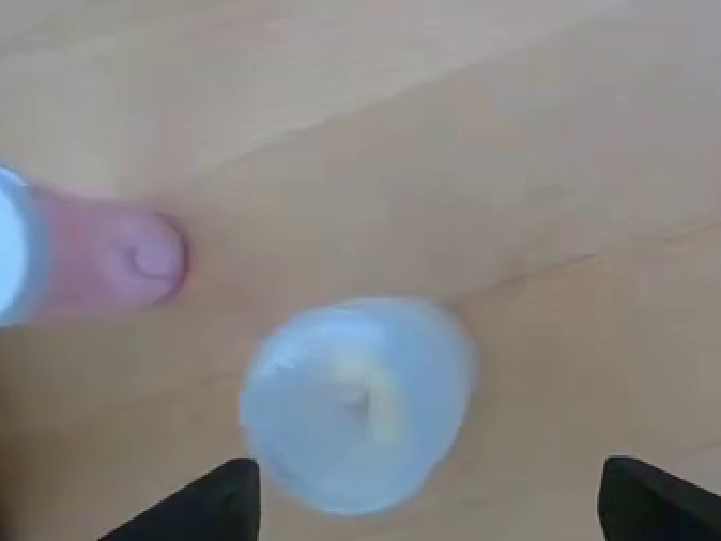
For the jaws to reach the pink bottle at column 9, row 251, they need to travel 6.7cm to the left, 3.6cm up and 1.4cm forward.
